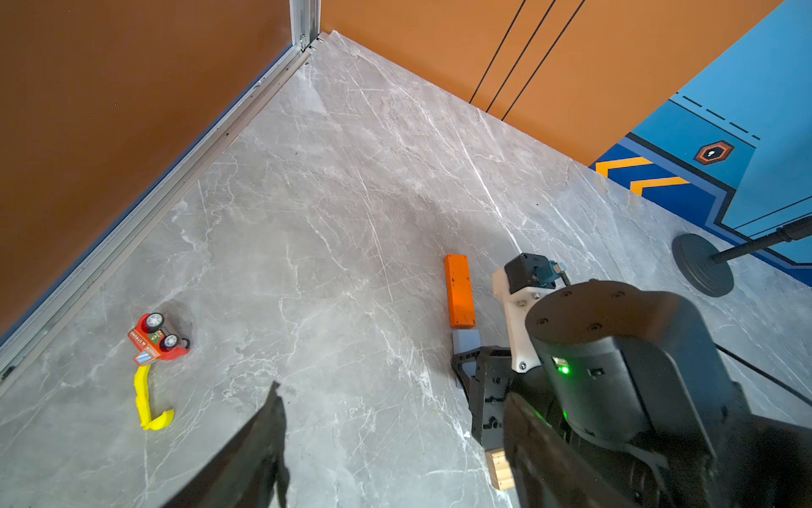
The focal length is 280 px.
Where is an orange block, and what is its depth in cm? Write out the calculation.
Location: (458, 274)
Edges: (456, 255), (463, 328)
Span in the image = sqrt((463 - 456)**2 + (328 - 255)**2) = 73 px
Real span ~ 8.9 cm
Distance = focal length * real span / span in the image = 280 * 8.9 / 73 = 34.1 cm
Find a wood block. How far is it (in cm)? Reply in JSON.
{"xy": [500, 471], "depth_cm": 28.7}
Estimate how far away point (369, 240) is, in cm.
37.1
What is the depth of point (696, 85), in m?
0.432
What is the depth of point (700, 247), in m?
0.529
